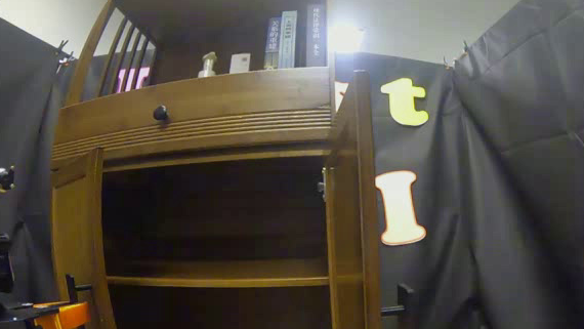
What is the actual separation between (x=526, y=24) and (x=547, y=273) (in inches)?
34.21

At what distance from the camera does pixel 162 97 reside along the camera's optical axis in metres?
0.529

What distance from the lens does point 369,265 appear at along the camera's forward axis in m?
0.191

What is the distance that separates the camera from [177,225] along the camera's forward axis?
82.3 cm

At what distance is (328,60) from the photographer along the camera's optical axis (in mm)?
542

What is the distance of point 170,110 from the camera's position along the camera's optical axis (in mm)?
521

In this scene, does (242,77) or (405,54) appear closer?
(242,77)

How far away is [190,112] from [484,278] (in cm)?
100.7

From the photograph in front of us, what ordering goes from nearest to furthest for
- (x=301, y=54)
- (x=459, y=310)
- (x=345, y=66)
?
1. (x=301, y=54)
2. (x=459, y=310)
3. (x=345, y=66)

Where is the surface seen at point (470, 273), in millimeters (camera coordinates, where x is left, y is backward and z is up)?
(-647, -1007, -436)

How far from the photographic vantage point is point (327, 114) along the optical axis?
50.0 centimetres

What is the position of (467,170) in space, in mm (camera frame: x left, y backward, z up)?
(-653, -1112, -6)

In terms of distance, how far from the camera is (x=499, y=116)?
3.057 feet

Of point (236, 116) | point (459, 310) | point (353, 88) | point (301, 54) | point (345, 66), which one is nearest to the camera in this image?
point (353, 88)

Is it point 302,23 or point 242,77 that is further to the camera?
point 302,23

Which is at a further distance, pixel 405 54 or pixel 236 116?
pixel 405 54

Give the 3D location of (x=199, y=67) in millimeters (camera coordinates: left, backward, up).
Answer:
(275, -899, 326)

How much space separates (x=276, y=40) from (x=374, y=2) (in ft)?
3.732

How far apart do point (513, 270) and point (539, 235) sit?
0.164 m

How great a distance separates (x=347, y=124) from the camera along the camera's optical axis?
0.828 feet

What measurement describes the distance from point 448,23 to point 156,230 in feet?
5.564

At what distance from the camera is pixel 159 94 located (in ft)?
1.741

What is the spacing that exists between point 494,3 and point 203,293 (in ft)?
7.023
